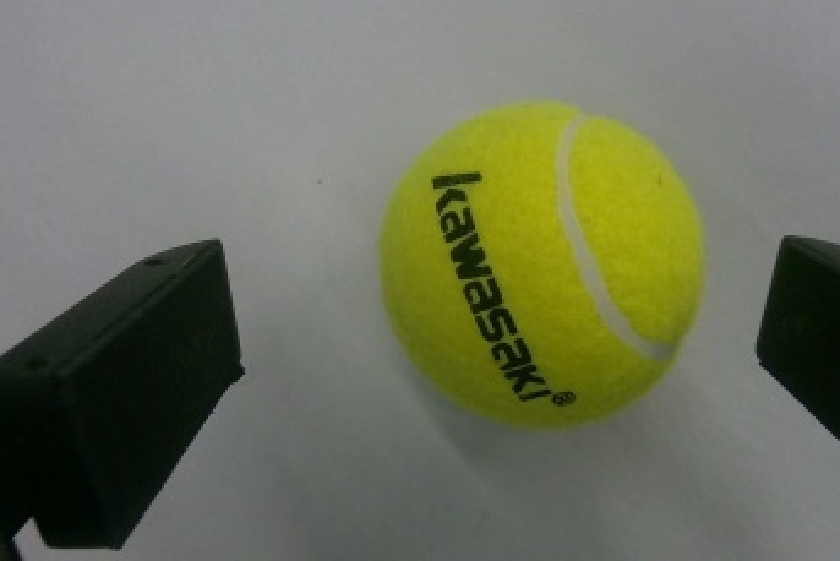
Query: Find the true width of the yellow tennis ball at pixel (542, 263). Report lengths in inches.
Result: 2.3
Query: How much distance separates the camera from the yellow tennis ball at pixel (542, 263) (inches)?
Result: 3.2
